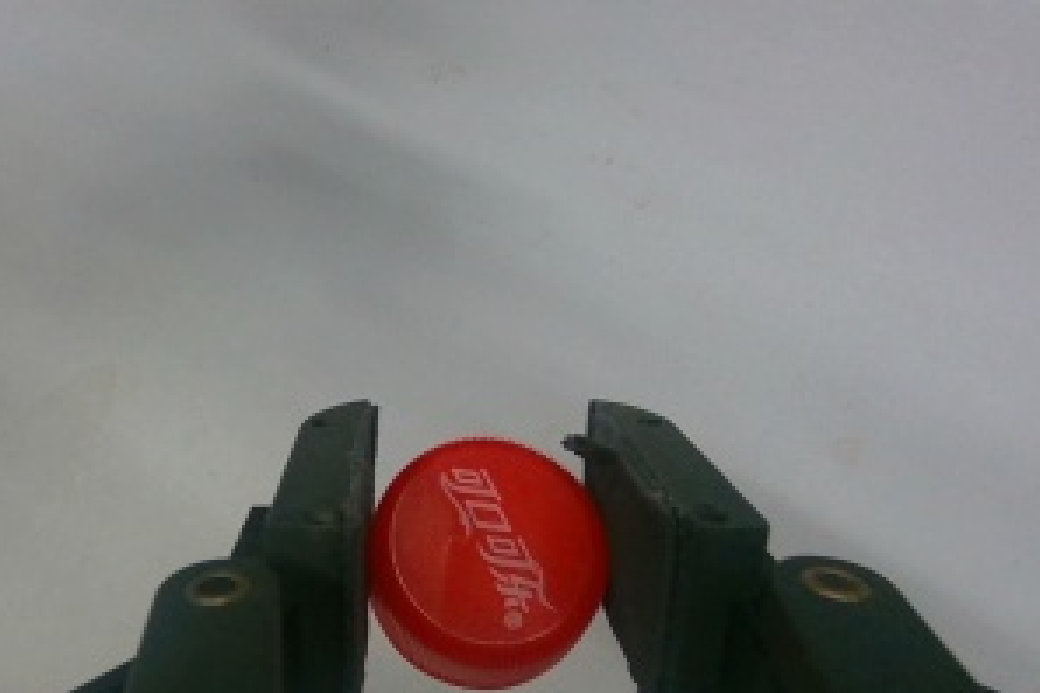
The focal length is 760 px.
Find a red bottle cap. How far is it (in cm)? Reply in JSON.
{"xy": [484, 565], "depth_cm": 8.4}
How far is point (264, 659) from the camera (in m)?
0.060
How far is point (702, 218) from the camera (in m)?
0.192
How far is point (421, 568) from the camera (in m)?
0.084
